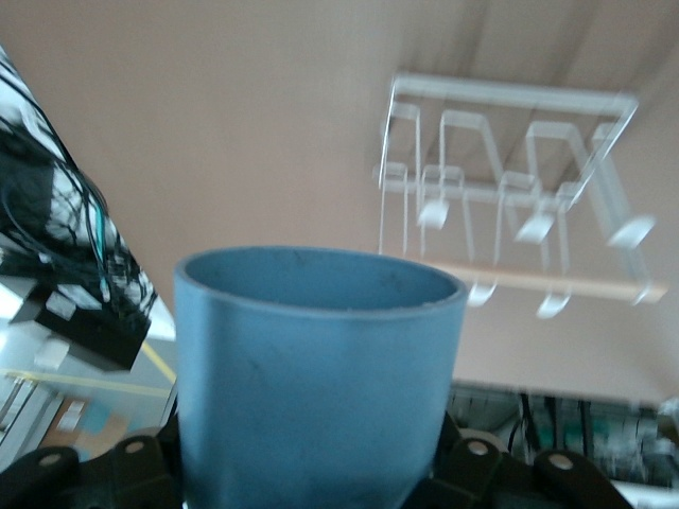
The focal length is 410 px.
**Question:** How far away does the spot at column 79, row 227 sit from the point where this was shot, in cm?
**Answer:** about 65.7 cm

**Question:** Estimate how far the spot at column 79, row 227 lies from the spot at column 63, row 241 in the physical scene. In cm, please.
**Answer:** about 5.6 cm

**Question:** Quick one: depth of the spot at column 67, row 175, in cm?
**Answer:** about 56.4 cm

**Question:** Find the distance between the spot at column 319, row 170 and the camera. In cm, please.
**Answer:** about 49.9 cm

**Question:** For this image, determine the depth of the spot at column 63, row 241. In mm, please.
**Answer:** about 684 mm

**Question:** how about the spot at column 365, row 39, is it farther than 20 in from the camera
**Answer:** no

